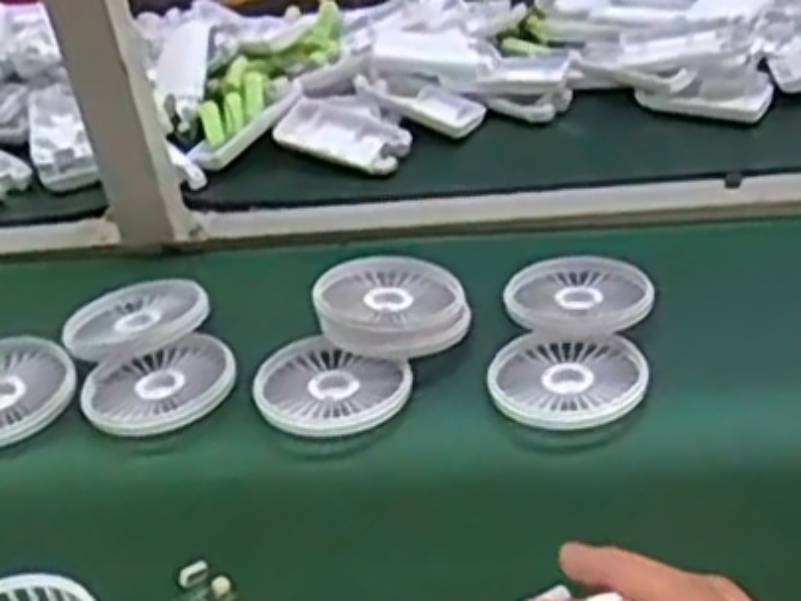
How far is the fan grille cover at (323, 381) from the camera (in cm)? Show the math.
Edges: (259, 367), (402, 409)
Actual size: about 8.5 cm
Size in the image = sqrt((402 - 259)^2 + (409 - 367)^2) = 149 px
Focal length: about 1250 px
Distance = focal length * actual size / size in the image = 1250 * 8.5 / 149 = 71.3 cm
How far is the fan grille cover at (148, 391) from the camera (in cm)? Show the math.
Edges: (84, 415), (237, 364)
Actual size: about 9.5 cm
Size in the image = sqrt((237 - 84)^2 + (415 - 364)^2) = 161 px
Distance = focal length * actual size / size in the image = 1250 * 9.5 / 161 = 73.8 cm
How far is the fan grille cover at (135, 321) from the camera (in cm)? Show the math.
Edges: (62, 342), (208, 296)
Actual size: about 9.5 cm
Size in the image = sqrt((208 - 62)^2 + (342 - 296)^2) = 153 px
Distance = focal length * actual size / size in the image = 1250 * 9.5 / 153 = 77.6 cm
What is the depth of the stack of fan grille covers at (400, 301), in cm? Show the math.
Edges: (313, 307), (470, 308)
Actual size: about 9.4 cm
Size in the image = sqrt((470 - 313)^2 + (308 - 307)^2) = 157 px
Distance = focal length * actual size / size in the image = 1250 * 9.4 / 157 = 74.8 cm
